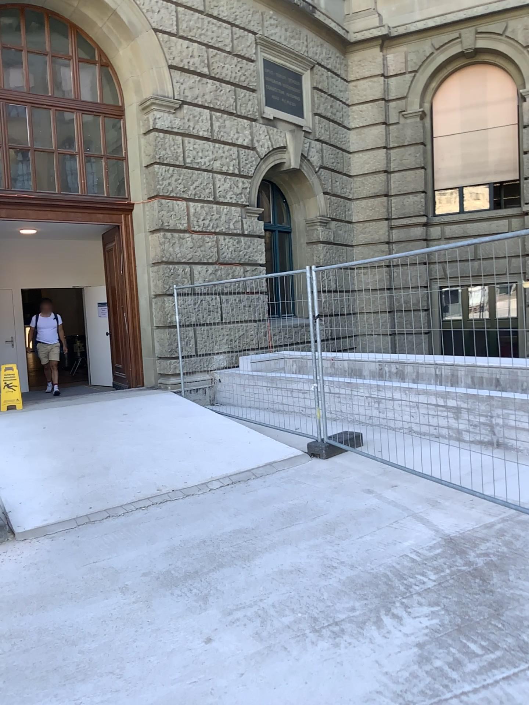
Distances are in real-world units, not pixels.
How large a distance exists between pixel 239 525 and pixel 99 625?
1.42m

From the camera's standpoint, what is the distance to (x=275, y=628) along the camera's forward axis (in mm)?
2977

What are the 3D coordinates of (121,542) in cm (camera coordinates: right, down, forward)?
(-103, 143, 423)

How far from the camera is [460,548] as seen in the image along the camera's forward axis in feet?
12.2

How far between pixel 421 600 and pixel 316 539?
1.02 m

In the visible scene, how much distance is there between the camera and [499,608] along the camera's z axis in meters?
2.99

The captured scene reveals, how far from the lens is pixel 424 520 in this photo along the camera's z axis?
422 cm

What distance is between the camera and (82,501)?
4.85 metres

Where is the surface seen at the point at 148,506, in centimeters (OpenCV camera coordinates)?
(-96, 136, 492)

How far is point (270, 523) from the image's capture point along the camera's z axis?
4.38 metres

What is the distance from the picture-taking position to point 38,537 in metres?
4.43

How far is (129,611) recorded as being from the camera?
3271 millimetres

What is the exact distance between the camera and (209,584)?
3.51 m

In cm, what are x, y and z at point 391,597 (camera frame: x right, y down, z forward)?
(69, 137, 318)
